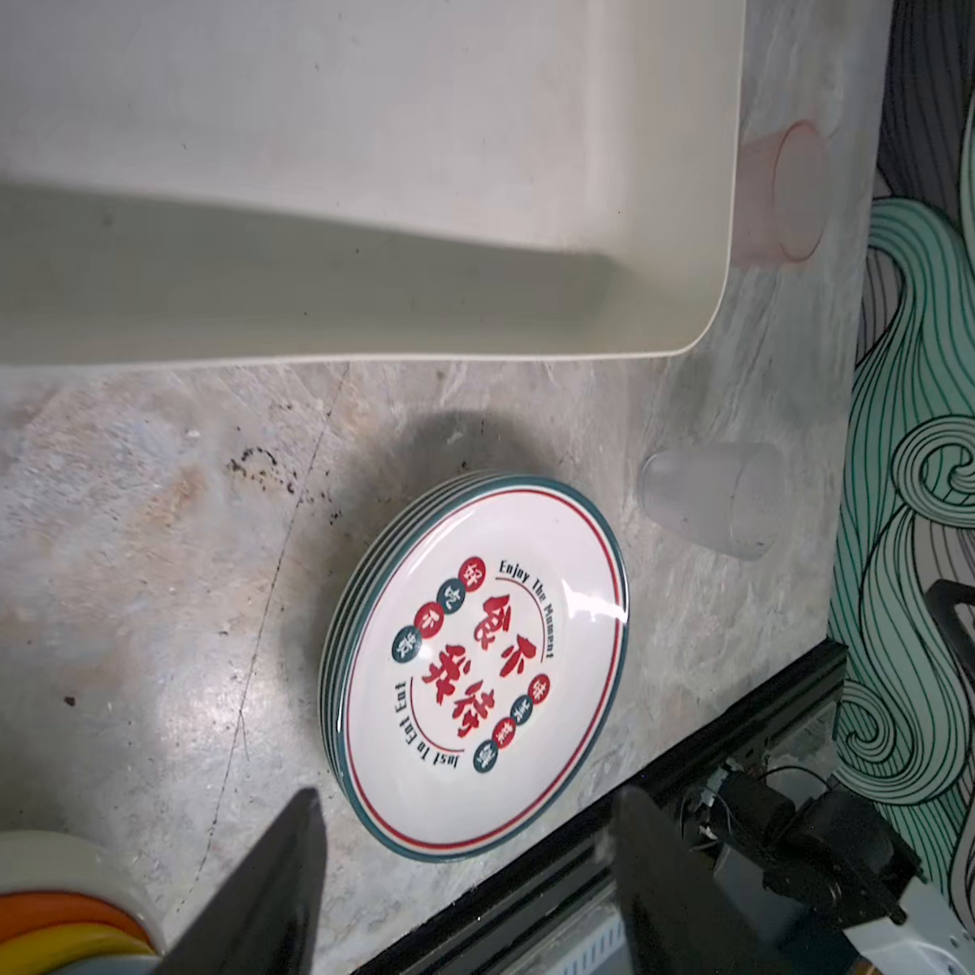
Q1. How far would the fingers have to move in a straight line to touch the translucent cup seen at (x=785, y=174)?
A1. 14.6 inches

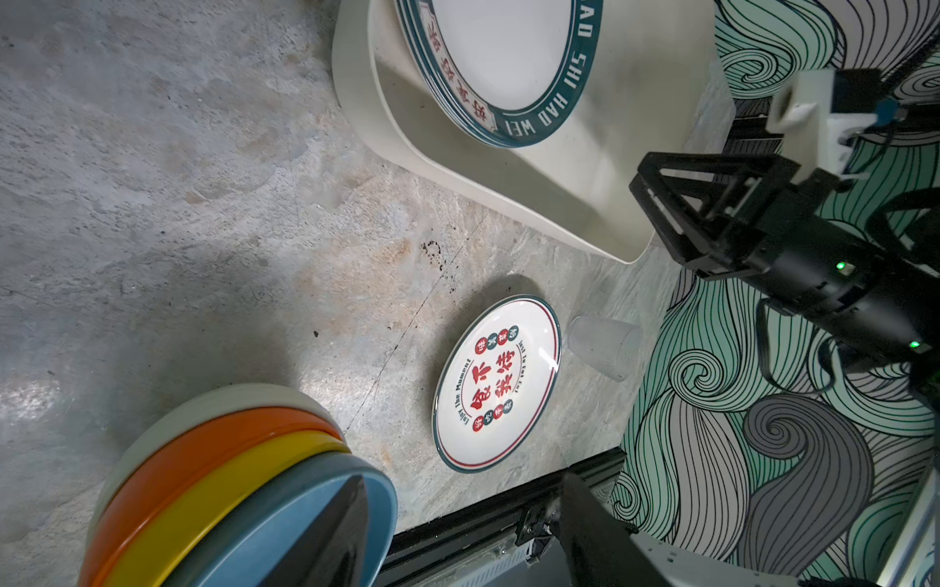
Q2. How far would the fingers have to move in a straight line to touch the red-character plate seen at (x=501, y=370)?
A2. 11.8 inches

